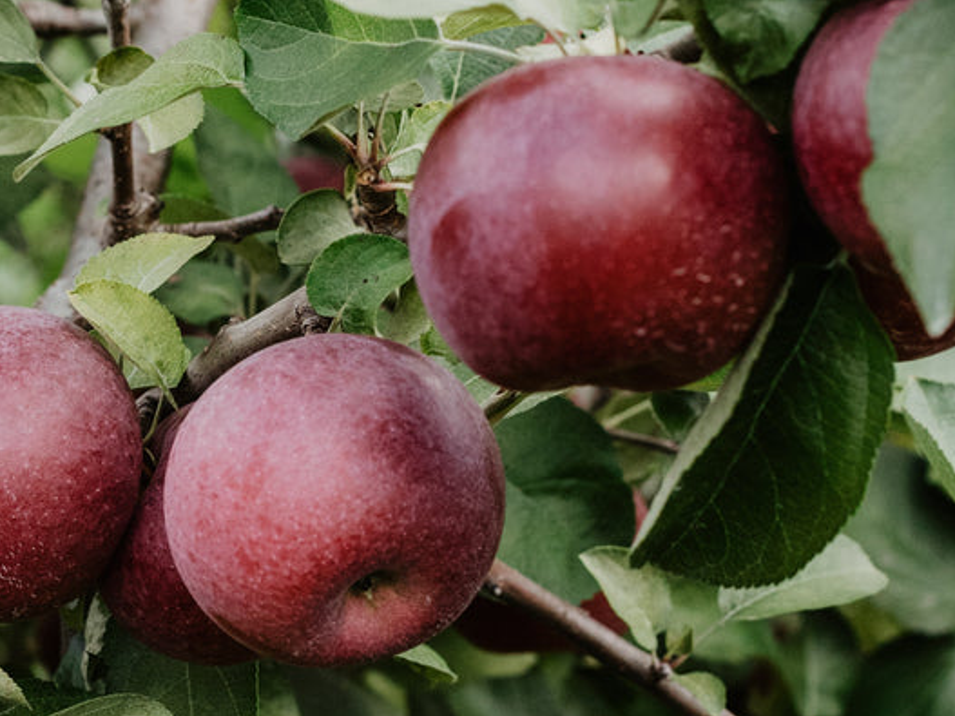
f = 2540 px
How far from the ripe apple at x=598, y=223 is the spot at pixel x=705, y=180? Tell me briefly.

Around 0.023 metres, point to point.

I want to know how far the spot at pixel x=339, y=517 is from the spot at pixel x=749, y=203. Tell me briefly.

Approximately 0.121 metres.

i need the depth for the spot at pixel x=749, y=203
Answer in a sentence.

It's 0.491 metres away.

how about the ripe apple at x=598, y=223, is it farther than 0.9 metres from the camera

No

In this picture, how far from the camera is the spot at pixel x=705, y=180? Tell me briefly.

Estimated at 0.486 metres.

